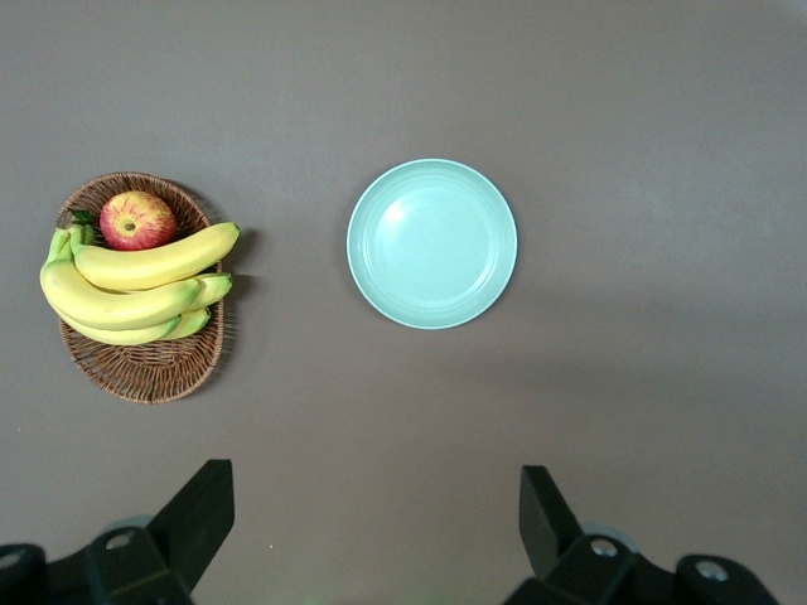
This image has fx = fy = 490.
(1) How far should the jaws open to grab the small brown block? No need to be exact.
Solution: not in this picture
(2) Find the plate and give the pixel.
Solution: x=433, y=242
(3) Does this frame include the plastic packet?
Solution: no
